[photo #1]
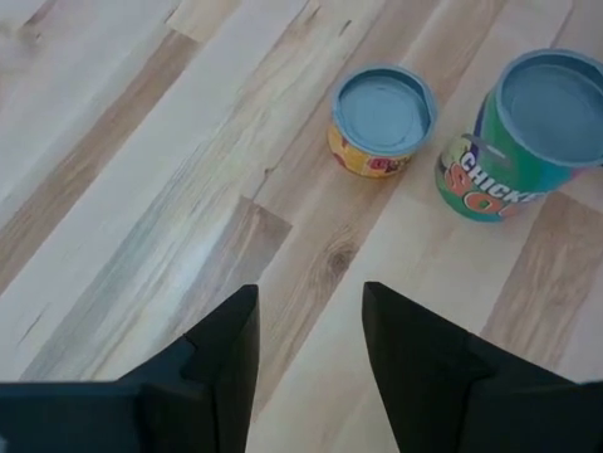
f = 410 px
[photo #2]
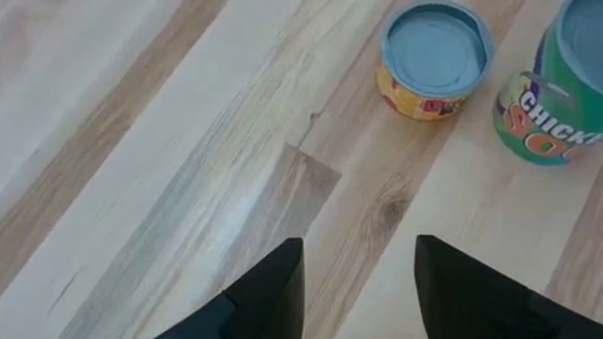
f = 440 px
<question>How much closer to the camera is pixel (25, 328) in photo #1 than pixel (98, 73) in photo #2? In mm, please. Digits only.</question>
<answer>61</answer>
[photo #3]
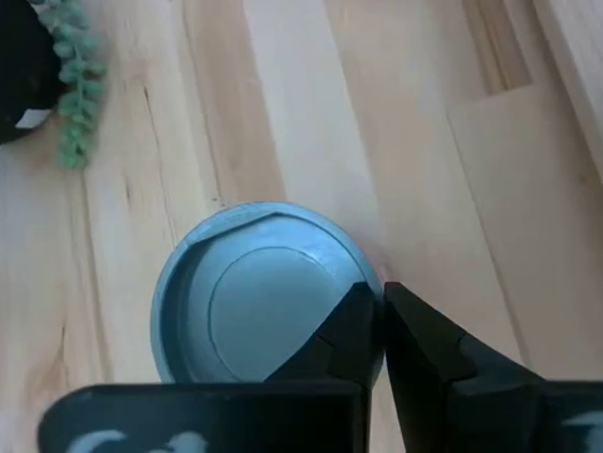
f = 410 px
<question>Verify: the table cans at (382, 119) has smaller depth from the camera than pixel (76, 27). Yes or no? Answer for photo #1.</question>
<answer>Yes</answer>
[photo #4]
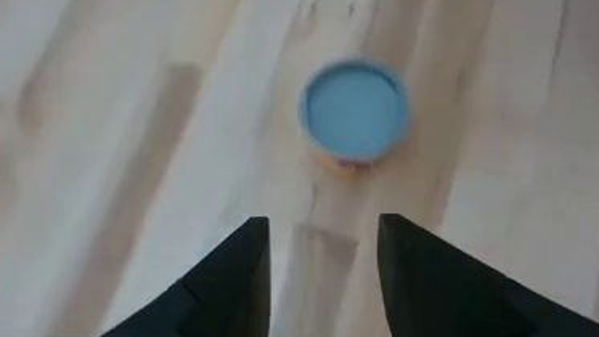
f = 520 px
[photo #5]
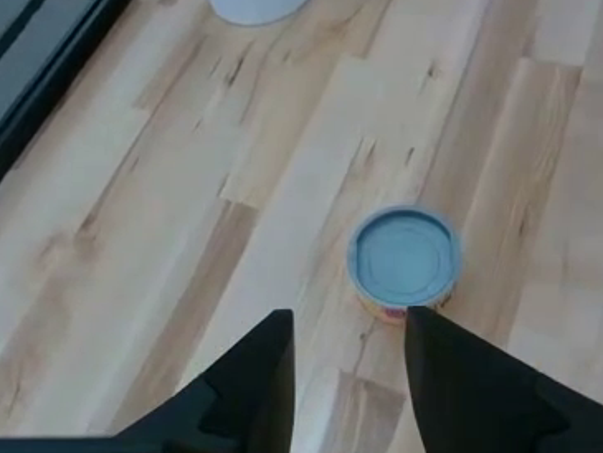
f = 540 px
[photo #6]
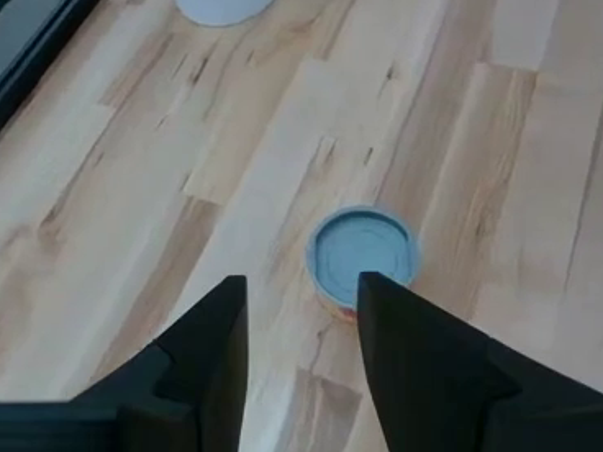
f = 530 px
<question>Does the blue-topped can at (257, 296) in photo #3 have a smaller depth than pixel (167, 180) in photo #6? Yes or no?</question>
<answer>Yes</answer>
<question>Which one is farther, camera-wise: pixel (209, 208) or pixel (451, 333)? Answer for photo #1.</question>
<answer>pixel (209, 208)</answer>
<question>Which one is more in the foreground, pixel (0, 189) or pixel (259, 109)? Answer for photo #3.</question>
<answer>pixel (259, 109)</answer>
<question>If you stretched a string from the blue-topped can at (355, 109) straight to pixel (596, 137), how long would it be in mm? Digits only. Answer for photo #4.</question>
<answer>149</answer>
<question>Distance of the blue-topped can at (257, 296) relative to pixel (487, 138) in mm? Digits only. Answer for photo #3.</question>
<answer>138</answer>
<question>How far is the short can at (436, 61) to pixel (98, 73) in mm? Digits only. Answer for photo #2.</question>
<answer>219</answer>
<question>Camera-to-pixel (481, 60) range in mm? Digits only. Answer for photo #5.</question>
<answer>405</answer>
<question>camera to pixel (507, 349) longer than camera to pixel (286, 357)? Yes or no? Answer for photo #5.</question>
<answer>Yes</answer>
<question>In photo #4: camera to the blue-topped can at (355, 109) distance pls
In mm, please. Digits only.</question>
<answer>311</answer>
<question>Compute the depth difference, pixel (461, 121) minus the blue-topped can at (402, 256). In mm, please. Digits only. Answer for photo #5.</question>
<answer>71</answer>
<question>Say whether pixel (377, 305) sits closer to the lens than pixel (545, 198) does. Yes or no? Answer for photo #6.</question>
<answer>Yes</answer>
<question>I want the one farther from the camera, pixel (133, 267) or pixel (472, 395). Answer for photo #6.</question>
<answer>pixel (133, 267)</answer>
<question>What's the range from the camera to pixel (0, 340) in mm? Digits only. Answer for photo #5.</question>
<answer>368</answer>
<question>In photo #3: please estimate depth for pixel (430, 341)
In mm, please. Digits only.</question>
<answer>70</answer>
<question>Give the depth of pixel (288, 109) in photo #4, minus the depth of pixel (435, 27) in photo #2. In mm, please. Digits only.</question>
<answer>88</answer>
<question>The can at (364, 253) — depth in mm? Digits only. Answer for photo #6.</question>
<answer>321</answer>
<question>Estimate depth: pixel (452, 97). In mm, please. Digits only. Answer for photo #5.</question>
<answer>395</answer>
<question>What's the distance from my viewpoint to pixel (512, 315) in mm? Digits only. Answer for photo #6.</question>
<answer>323</answer>
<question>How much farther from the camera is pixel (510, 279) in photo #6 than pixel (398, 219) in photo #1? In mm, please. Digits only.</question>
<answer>62</answer>
